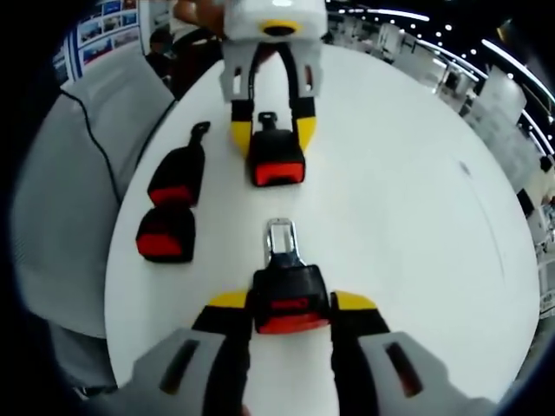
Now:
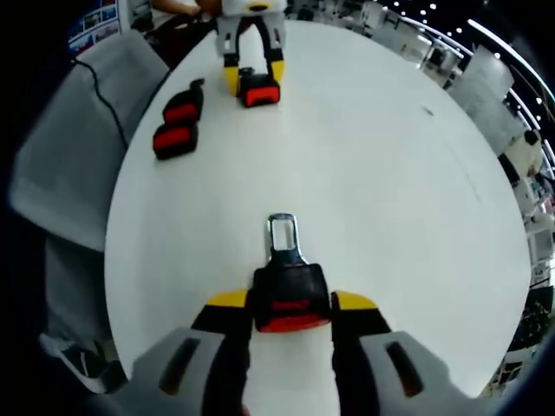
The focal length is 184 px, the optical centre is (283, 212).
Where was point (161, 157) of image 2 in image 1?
[150, 257]
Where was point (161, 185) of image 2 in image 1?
[154, 295]
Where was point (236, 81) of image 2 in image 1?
[246, 142]
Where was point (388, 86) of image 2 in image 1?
[423, 136]
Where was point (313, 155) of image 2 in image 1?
[342, 278]
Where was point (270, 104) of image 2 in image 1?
[291, 184]
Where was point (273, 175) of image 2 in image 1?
hidden
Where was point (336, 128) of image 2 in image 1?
[372, 226]
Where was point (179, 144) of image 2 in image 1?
[168, 252]
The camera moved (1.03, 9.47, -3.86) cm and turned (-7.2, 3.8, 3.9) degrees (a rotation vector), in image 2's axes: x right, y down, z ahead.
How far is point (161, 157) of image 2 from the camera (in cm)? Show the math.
In image 1: (150, 257)
Lens distortion: too large to triangulate
Estimated depth ≈ 16.6 cm
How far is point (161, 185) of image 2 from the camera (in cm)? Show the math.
In image 1: (154, 295)
Lens distortion: too large to triangulate
Estimated depth ≈ 16.0 cm
